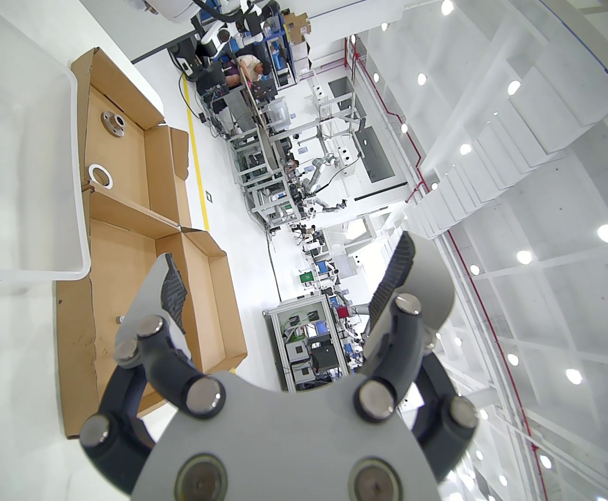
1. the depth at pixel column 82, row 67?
Looks like 0.38m.
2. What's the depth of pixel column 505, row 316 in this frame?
Its depth is about 4.09m.
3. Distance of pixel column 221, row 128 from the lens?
Depth: 3.61m.
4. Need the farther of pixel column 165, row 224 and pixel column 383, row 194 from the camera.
pixel column 383, row 194
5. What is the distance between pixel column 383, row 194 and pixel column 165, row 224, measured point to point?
Just about 6.05m.
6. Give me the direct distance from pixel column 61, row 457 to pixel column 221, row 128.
About 4.06m apart.
